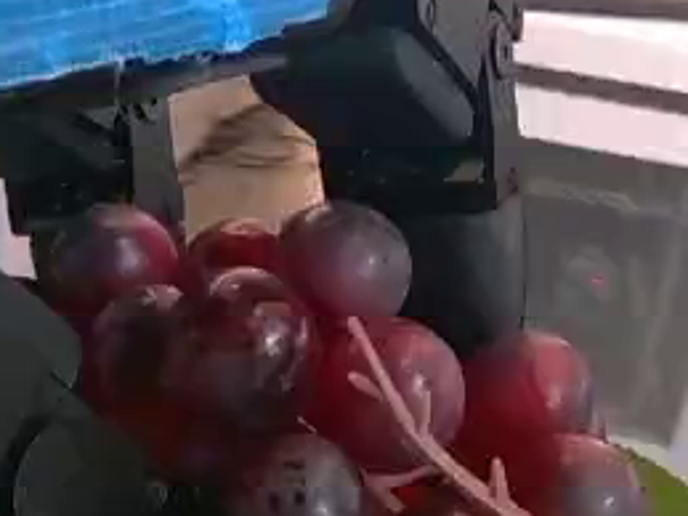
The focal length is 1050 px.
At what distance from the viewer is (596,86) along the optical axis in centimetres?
121.0

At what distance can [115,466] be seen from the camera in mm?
94

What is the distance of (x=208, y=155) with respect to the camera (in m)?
3.04

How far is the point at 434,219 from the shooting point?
0.13m

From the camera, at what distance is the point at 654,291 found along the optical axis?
1.61 m

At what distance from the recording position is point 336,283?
0.11 metres

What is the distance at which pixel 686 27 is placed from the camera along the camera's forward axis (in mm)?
1244

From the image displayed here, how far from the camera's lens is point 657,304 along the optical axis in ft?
5.30

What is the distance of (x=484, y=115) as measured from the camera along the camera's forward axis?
0.422ft
